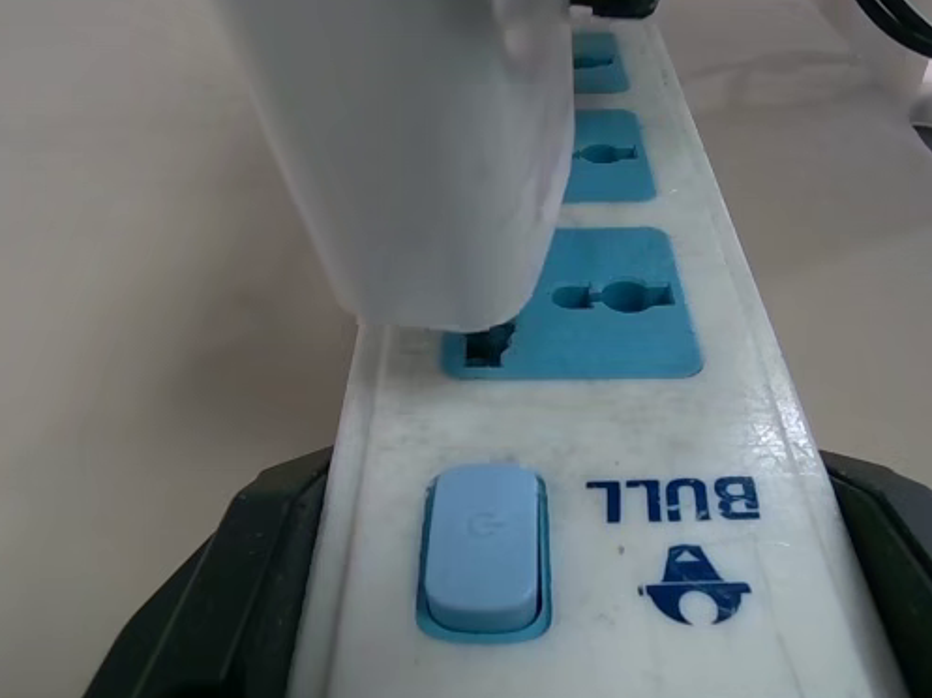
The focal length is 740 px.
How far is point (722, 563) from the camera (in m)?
0.072
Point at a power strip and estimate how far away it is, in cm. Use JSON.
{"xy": [704, 691], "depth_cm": 6.4}
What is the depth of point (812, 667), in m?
0.065
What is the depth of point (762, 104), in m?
0.211
